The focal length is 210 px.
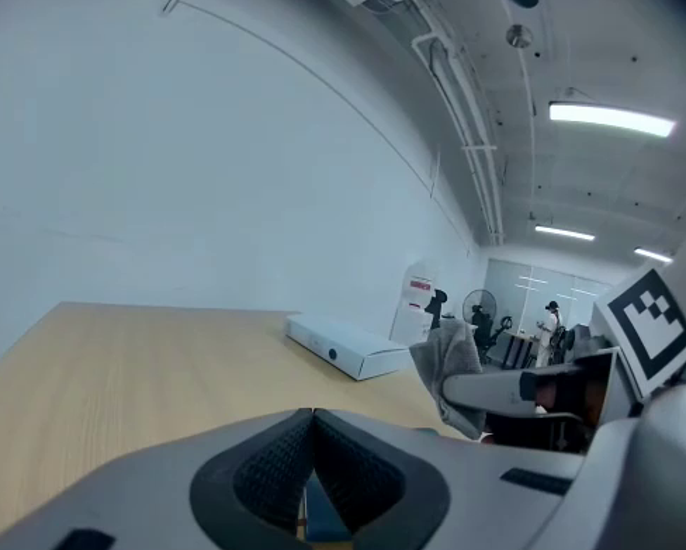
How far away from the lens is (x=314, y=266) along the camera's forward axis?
1223 mm

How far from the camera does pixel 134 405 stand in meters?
0.16

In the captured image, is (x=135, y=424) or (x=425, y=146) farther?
(x=425, y=146)

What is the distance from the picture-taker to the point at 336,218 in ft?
4.33

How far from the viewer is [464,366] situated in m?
0.16

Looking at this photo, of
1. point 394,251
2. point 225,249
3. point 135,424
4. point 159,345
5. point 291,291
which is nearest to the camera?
point 135,424

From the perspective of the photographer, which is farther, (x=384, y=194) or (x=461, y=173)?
(x=461, y=173)

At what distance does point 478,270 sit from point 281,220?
5012mm

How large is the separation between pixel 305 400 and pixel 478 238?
16.767ft

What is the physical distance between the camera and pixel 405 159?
6.211 feet

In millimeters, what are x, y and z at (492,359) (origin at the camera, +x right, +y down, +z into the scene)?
(3205, 1653, 3878)

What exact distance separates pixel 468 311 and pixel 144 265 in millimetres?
4974

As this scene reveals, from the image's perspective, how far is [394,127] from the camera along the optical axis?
68.01 inches

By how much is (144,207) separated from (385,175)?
1.61 m

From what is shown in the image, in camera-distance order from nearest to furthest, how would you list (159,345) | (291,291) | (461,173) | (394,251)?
1. (159,345)
2. (291,291)
3. (394,251)
4. (461,173)

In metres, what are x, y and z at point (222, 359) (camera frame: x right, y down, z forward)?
(-0.250, 0.174, 0.378)

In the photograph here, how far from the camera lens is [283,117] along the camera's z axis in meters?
0.97

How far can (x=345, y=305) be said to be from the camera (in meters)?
1.48

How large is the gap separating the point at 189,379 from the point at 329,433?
0.33m

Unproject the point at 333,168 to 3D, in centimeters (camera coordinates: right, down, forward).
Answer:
(-4.3, -65.7, 126.2)

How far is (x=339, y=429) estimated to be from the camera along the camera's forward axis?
76mm

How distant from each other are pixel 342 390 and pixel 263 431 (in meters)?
0.36

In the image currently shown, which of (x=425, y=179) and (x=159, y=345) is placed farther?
(x=425, y=179)
